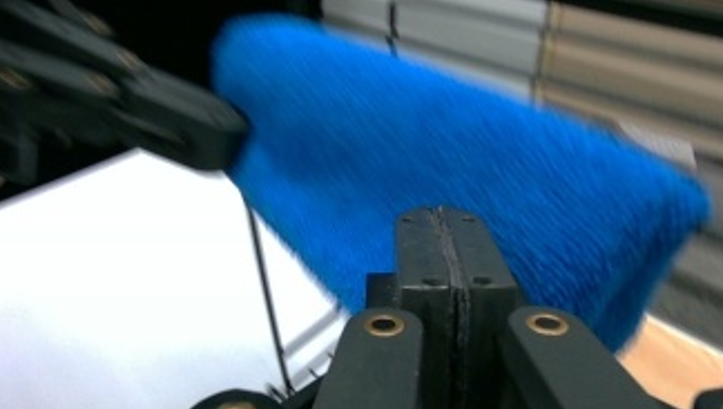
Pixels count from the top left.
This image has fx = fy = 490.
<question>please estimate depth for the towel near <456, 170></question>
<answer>Approximately 130 millimeters.</answer>
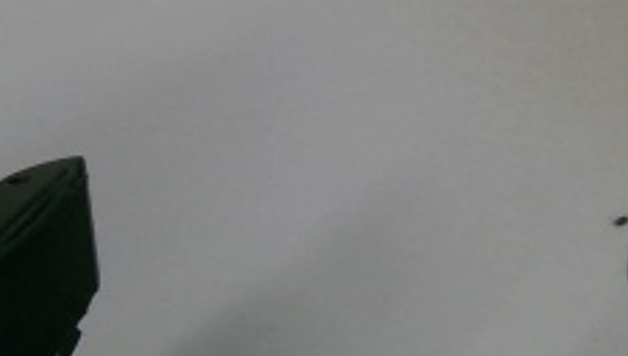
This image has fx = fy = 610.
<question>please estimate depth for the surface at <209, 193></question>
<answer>Approximately 163 millimeters.</answer>
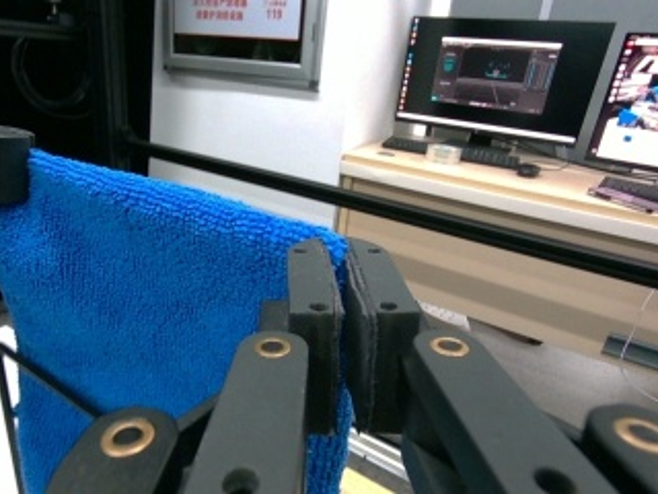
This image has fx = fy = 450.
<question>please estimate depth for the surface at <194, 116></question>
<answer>Approximately 1612 millimeters.</answer>
